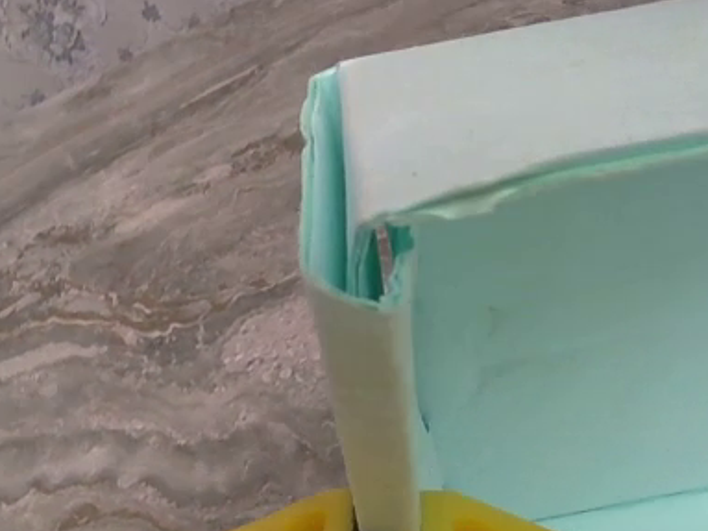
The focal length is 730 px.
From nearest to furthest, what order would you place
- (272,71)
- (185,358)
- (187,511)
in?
(187,511)
(185,358)
(272,71)

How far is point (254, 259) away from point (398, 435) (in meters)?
0.20

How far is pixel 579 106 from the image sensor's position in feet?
0.22

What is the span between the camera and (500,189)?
62 millimetres

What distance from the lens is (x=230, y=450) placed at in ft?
0.65

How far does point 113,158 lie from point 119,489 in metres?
0.21

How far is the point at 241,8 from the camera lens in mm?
488

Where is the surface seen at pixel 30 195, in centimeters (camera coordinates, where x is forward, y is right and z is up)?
(35.3, -15.5, 3.4)

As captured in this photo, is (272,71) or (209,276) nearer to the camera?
(209,276)

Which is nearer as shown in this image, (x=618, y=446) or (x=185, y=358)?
(x=618, y=446)

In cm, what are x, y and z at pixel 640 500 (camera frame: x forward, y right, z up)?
(13.6, 5.5, -4.5)

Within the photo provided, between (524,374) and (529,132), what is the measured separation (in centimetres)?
5.1

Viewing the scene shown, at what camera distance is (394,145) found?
6.8 centimetres

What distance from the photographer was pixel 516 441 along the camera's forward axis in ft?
0.39

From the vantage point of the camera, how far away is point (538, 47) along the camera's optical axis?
7.8 centimetres

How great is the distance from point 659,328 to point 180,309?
0.593 ft

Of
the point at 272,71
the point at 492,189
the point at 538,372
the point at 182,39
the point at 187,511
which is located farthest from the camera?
the point at 182,39

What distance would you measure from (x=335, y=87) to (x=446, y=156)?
0.02 m

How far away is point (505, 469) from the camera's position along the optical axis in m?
0.12

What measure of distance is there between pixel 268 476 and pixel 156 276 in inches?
4.32

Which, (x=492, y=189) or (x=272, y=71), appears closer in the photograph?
(x=492, y=189)

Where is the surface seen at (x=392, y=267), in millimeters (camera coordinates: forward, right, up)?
(61, 3, 0)

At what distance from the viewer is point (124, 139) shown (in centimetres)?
37.2
